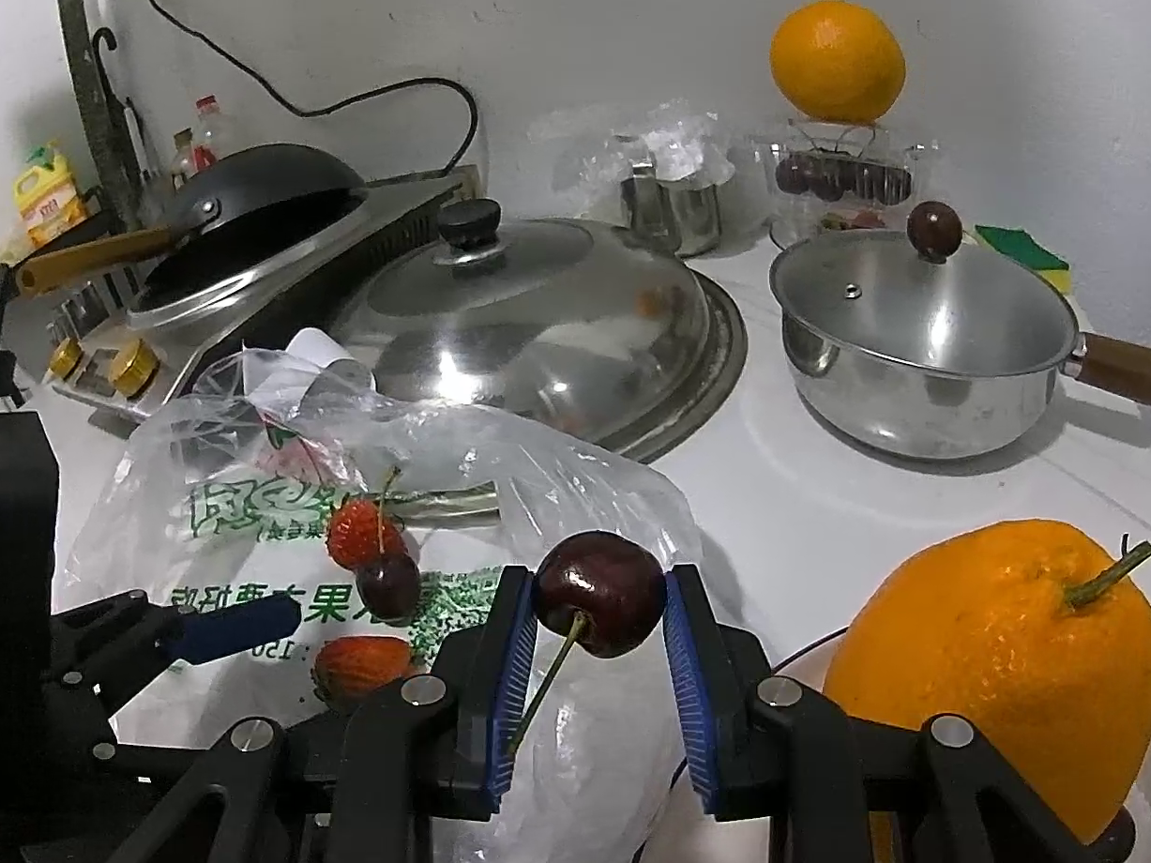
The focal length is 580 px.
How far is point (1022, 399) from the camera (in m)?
0.202
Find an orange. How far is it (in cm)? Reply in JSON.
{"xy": [838, 64], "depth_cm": 28.4}
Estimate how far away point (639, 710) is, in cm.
13.6
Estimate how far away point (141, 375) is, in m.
0.294
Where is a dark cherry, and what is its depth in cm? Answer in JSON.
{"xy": [598, 576], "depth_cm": 11.1}
